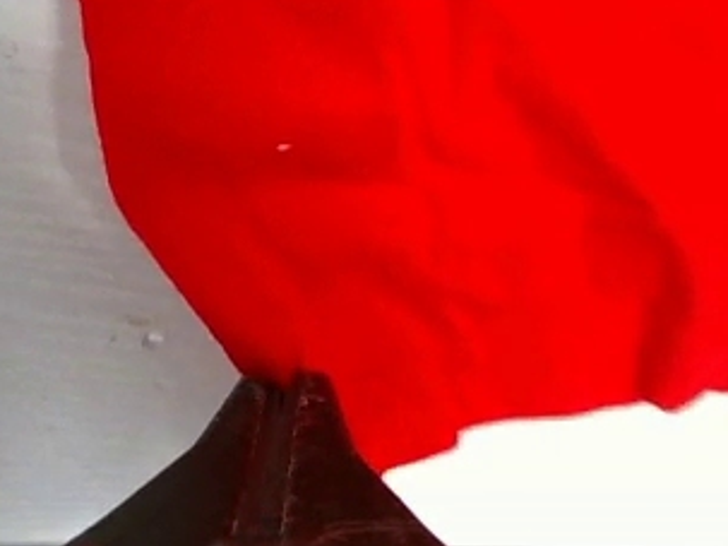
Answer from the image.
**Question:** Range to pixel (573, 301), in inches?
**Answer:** about 7 in

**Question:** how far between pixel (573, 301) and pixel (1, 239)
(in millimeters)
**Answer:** about 102 mm

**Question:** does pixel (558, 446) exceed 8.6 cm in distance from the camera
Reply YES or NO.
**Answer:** YES

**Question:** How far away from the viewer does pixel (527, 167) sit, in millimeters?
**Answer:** about 161 mm

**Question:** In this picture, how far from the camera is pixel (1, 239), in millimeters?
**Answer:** about 144 mm

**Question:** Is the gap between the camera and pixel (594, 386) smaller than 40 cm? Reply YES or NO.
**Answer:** YES

